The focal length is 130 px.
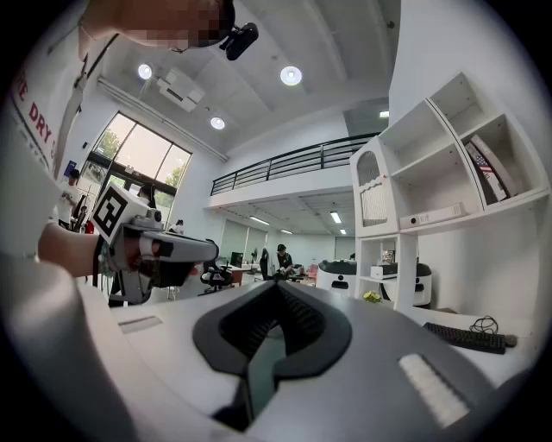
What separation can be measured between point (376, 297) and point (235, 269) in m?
3.09

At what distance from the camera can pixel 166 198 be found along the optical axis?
3.70m

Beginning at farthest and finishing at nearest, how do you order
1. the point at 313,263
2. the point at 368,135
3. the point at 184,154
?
1. the point at 313,263
2. the point at 184,154
3. the point at 368,135

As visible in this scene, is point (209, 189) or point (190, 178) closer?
point (190, 178)

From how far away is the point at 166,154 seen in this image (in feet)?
11.63

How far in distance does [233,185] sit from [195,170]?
182.0cm

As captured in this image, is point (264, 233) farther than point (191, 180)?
Yes

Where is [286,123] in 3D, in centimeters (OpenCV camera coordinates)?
(29.9, -308.4, 377.2)

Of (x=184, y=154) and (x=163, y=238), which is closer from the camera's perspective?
(x=163, y=238)

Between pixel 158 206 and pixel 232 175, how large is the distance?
2.85 metres

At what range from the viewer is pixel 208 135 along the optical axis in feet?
14.34

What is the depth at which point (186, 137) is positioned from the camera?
3.91 meters

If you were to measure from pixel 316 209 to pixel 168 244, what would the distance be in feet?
13.18

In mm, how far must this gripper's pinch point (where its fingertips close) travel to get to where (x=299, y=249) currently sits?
6534

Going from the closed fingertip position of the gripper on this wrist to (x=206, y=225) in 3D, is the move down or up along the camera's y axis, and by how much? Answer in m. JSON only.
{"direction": "down", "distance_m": 0.301}

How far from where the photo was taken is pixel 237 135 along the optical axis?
451.2cm

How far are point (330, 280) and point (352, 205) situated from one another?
8.683 ft

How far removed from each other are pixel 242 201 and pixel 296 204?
5.075ft

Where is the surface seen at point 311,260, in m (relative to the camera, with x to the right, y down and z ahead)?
(1.624, 2.067, 5.924)

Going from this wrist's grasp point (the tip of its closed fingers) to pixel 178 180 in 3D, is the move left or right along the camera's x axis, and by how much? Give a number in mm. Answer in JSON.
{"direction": "left", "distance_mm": 3646}

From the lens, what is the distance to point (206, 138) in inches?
171.21

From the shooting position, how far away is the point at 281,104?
321.1 cm

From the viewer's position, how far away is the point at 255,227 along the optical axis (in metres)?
6.31

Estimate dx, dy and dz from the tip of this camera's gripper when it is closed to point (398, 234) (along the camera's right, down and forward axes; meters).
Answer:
(0.608, 0.034, 0.404)

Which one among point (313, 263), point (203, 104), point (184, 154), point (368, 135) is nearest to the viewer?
point (368, 135)

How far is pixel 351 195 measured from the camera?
108.98 inches

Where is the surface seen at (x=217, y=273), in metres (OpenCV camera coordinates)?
(-1.057, 0.993, 2.072)
